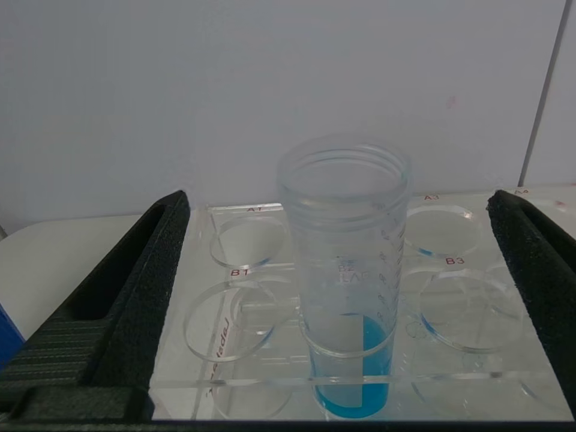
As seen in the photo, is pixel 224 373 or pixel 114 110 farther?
pixel 114 110

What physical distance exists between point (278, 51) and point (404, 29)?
71 millimetres

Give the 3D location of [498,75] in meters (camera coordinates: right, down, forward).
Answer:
(0.124, -0.083, 0.220)

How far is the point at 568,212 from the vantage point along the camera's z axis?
9.69 inches

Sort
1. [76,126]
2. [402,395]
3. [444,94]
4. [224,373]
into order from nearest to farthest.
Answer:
1. [402,395]
2. [224,373]
3. [444,94]
4. [76,126]

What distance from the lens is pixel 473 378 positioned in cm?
16.7

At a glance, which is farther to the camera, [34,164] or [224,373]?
[34,164]

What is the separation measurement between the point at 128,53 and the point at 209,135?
0.066 m

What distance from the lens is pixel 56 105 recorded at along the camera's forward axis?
256mm

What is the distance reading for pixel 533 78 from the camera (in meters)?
0.219

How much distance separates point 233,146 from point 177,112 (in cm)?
4.1

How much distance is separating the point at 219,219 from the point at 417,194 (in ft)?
0.475

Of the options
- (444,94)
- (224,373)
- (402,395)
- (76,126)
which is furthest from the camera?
(76,126)

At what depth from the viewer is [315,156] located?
258mm

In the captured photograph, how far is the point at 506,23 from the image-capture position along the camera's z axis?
202 millimetres

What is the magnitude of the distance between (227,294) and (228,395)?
64mm

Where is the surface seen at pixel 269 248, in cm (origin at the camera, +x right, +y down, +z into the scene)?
(-1.2, 2.1, 25.7)

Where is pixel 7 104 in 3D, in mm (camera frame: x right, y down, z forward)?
(-182, -73, 258)

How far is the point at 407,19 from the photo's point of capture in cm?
20.5

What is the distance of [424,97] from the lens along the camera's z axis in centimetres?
23.2

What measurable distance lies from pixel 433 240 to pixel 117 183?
0.744ft

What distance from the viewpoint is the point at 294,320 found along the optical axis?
0.709 feet

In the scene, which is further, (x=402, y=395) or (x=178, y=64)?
(x=178, y=64)
